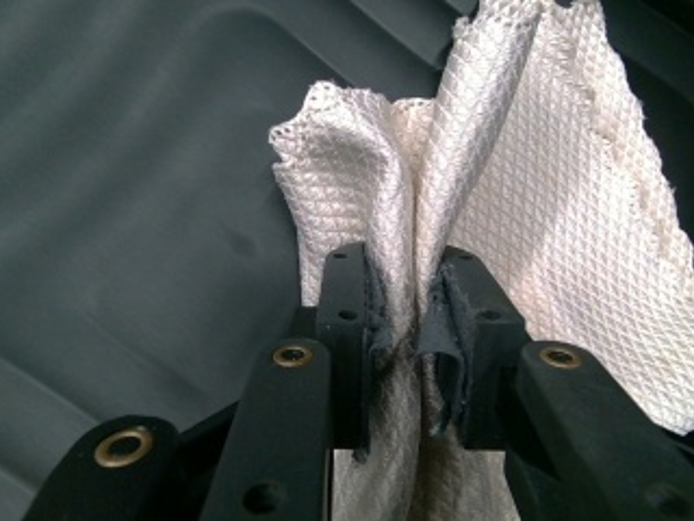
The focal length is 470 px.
In this photo, does the gathered cloth near (547, 218) lie less than 21 centimeters from the point the shot was taken from? yes
Identify the one closer to the camera: the spot at pixel (658, 92) or the spot at pixel (400, 170). the spot at pixel (400, 170)
Estimate the camera's range to the spot at pixel (241, 202). I need it in cm. ~16.3 centimeters
Of the spot at pixel (419, 263) and the ribbed tray floor near (94, 196), which lies nearer to the camera? the spot at pixel (419, 263)
What's the camera depth reading for the spot at pixel (339, 126) in cm? ~10.1 centimeters
What's the distance to the spot at pixel (183, 64) from the camera position in cm? ~16.2 centimeters
